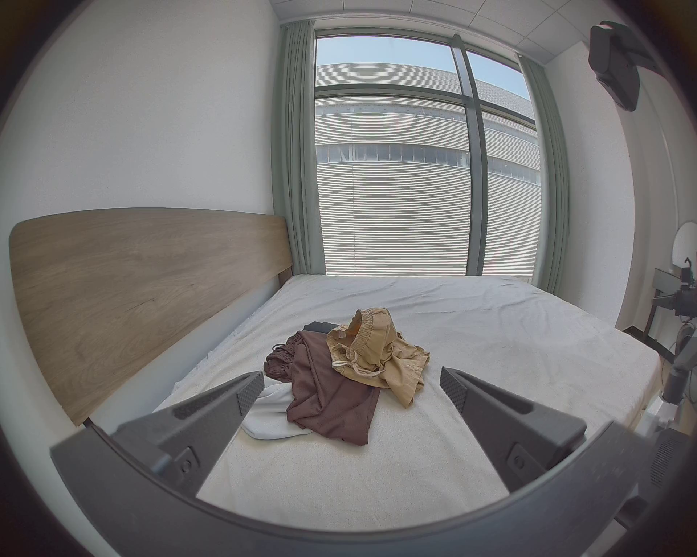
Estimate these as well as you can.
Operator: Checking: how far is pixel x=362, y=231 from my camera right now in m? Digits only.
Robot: 1.55
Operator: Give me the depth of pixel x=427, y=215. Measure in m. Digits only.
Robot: 1.50
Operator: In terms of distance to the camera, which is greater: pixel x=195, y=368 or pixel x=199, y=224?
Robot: pixel x=199, y=224
